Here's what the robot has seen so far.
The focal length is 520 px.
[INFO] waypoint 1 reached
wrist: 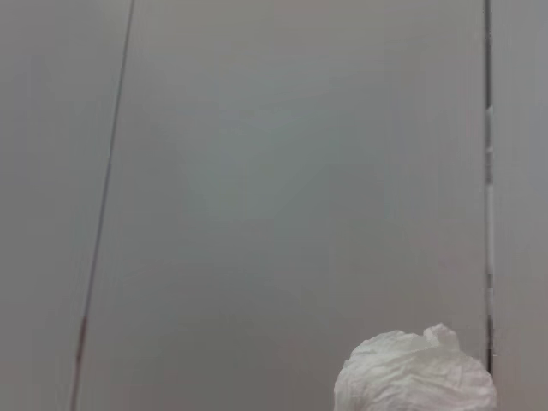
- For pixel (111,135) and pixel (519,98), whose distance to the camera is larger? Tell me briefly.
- Probably pixel (111,135).
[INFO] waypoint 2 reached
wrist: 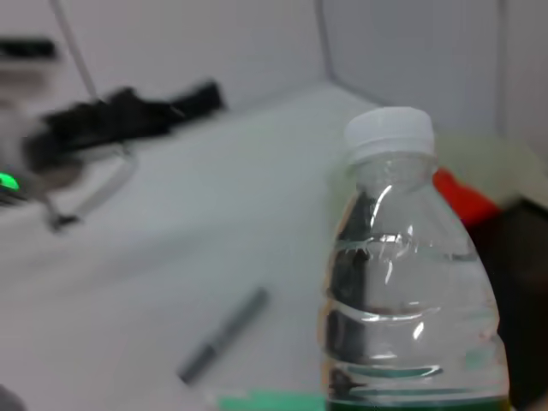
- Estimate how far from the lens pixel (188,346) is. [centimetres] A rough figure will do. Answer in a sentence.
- I'd say 47 centimeters.
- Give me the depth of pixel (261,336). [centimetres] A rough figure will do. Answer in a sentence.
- It's roughly 46 centimeters from the lens.
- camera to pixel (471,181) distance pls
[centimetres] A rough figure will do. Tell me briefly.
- Roughly 58 centimeters.
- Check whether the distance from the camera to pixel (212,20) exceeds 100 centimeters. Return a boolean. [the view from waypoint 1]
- False
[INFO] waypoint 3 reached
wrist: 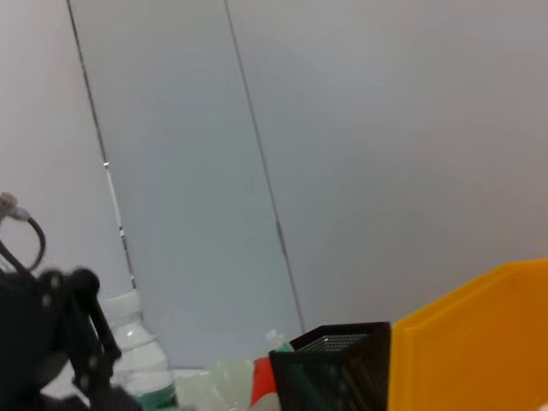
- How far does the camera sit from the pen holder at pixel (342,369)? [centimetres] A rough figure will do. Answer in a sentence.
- The camera is 36 centimeters from the pen holder at pixel (342,369).
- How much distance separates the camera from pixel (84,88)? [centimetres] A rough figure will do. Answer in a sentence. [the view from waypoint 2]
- That's 79 centimeters.
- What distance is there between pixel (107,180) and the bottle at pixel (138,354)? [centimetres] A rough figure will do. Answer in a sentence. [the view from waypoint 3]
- It's about 61 centimeters.
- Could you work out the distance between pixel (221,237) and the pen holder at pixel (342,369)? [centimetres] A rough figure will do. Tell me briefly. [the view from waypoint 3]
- Looks like 47 centimeters.
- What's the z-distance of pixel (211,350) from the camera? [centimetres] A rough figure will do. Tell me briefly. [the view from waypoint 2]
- Roughly 46 centimeters from the viewpoint.
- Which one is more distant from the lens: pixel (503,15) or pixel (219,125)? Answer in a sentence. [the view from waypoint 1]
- Pixel (219,125) is farther.
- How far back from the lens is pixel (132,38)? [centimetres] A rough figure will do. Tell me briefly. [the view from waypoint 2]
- Roughly 79 centimeters from the viewpoint.
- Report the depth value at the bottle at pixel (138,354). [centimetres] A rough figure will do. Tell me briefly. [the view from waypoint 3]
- Maybe 45 centimeters.
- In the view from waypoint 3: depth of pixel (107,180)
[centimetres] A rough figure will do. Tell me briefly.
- Looks like 99 centimeters.
